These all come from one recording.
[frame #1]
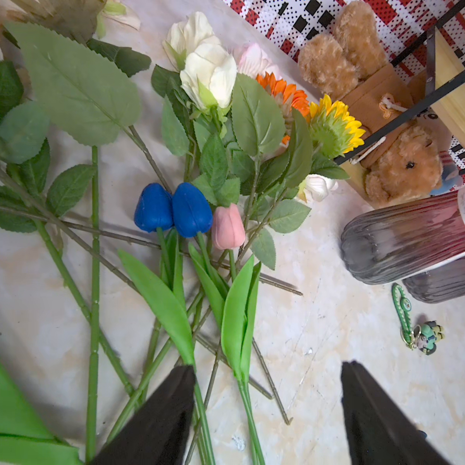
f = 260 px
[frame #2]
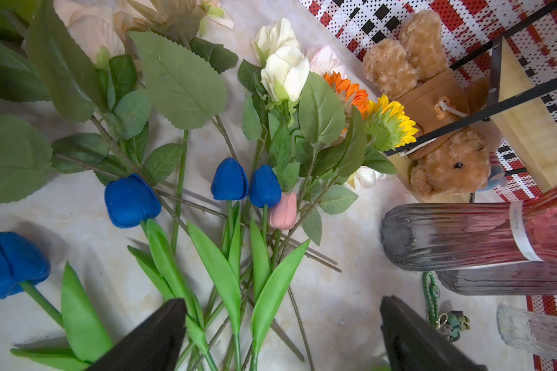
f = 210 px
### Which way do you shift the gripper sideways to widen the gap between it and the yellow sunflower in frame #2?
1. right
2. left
2. left

